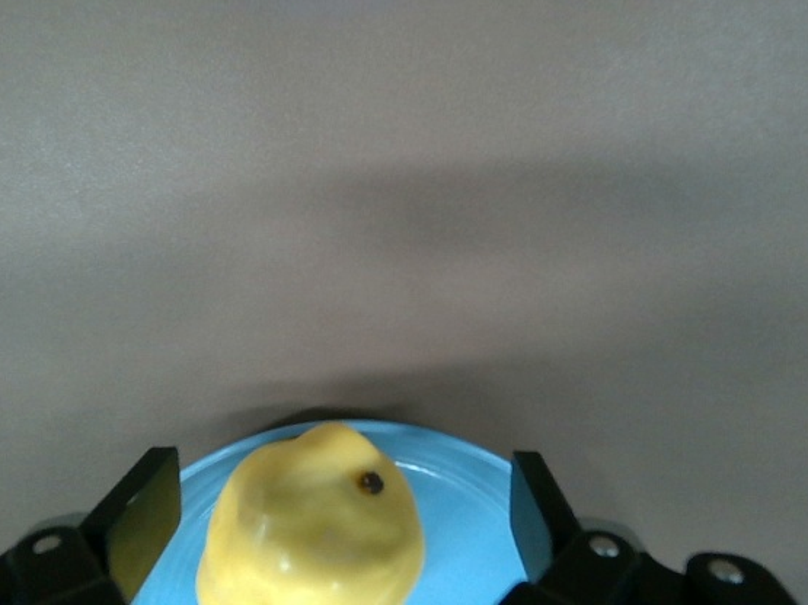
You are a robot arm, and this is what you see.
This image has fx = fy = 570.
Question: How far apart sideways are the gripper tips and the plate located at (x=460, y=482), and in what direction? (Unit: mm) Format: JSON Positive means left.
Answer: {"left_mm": -37}

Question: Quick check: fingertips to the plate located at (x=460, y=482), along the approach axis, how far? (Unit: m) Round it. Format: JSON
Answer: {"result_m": 0.03}

